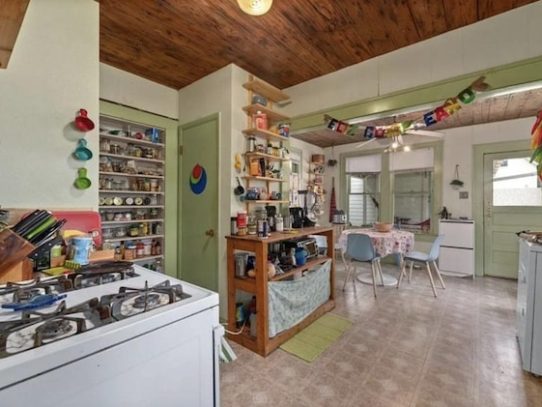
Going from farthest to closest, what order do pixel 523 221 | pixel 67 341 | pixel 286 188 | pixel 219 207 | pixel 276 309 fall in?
1. pixel 523 221
2. pixel 286 188
3. pixel 219 207
4. pixel 276 309
5. pixel 67 341

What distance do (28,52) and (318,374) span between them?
268cm

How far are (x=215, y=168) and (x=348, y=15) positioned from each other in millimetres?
1688

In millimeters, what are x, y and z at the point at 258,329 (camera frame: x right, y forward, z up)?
(-96, 2062, -1010)

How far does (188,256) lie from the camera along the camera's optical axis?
296 centimetres

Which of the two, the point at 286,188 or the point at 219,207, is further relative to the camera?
the point at 286,188

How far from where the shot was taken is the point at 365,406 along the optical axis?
1.49 m

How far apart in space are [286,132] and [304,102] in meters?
0.40

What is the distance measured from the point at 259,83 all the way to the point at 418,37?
4.64 feet

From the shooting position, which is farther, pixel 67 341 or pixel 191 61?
pixel 191 61

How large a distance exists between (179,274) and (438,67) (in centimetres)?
332

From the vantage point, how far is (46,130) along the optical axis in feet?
5.13

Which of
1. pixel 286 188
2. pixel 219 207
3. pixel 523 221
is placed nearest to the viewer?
pixel 219 207

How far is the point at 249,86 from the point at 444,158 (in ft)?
12.1

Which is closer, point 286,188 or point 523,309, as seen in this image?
point 523,309

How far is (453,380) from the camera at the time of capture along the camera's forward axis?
168 cm

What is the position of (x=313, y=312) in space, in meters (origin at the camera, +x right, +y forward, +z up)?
(0.43, 2.56, -1.10)

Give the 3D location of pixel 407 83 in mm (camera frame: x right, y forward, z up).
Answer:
(1177, 2143, 1031)

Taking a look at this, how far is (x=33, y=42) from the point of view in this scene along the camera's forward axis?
1.53 metres

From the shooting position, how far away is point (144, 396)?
0.74 meters

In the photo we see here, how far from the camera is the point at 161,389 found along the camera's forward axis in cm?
78

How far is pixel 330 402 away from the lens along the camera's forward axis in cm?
153

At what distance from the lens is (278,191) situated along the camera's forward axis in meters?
2.96
